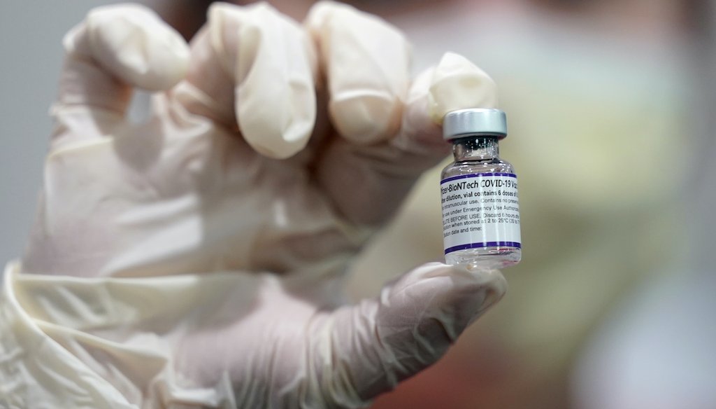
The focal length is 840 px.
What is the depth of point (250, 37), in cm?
23.2
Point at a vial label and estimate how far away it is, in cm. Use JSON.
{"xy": [480, 211], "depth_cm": 18.2}
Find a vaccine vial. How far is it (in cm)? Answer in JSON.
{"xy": [479, 192], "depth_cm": 18.3}
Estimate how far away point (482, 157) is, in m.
0.192
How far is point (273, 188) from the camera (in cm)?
25.7
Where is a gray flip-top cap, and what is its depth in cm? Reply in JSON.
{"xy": [474, 123], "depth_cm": 18.8}
